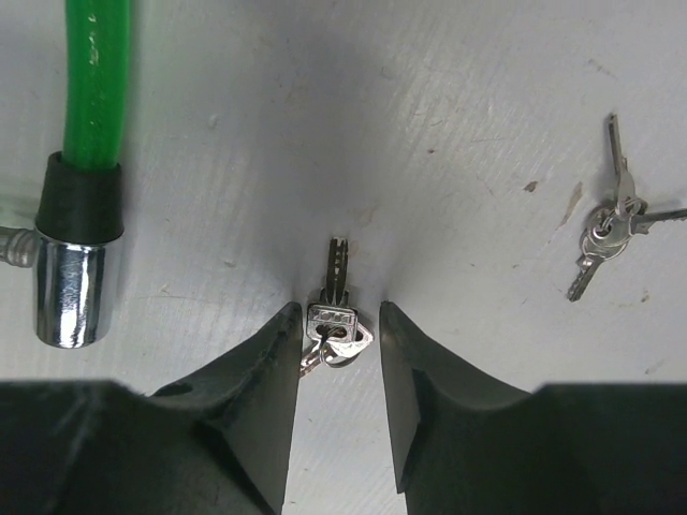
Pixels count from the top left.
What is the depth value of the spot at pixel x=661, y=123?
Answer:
12 cm
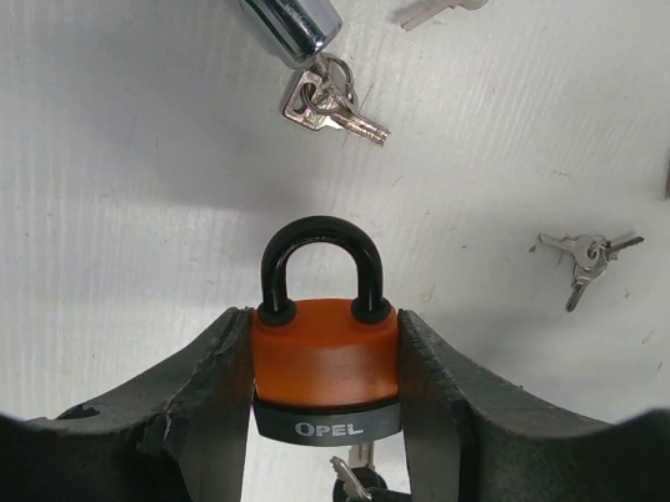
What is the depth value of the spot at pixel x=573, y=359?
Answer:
27 cm
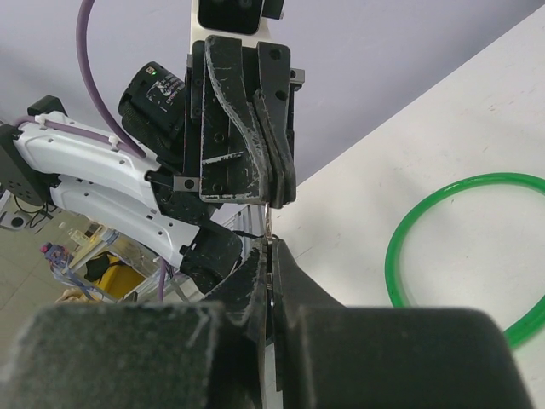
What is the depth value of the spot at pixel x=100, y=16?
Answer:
58 cm
